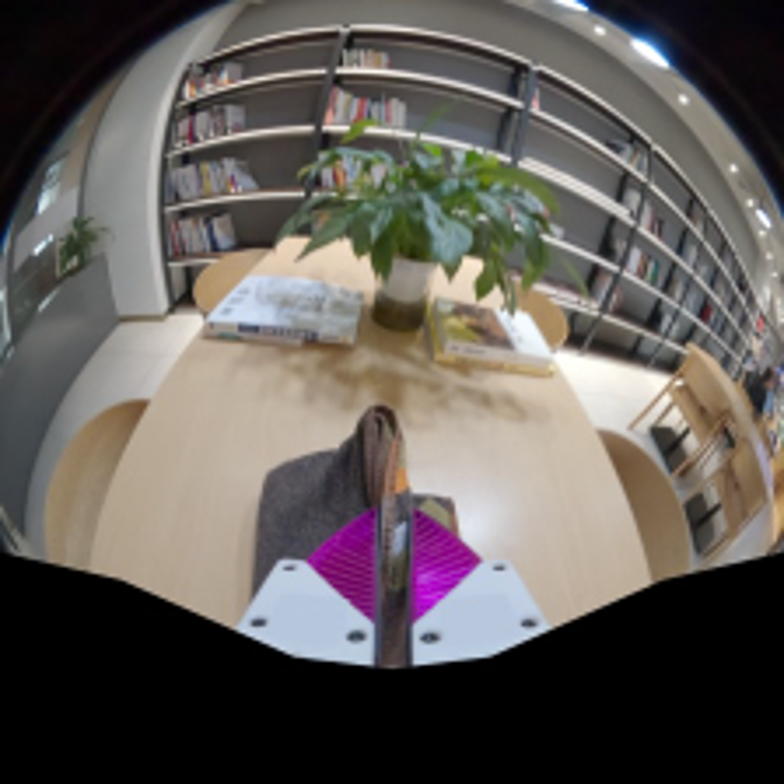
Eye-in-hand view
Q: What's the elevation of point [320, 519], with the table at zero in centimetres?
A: Roughly 3.7 centimeters.
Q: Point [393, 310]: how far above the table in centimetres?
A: Roughly 3.6 centimeters.
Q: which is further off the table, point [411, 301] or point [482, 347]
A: Point [411, 301].
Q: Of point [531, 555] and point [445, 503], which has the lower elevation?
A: Point [531, 555].
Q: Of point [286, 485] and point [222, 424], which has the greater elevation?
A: Point [286, 485].
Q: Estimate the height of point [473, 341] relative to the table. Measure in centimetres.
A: Roughly 3.8 centimeters.
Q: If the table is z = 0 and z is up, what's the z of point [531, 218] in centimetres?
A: Roughly 25.4 centimeters.
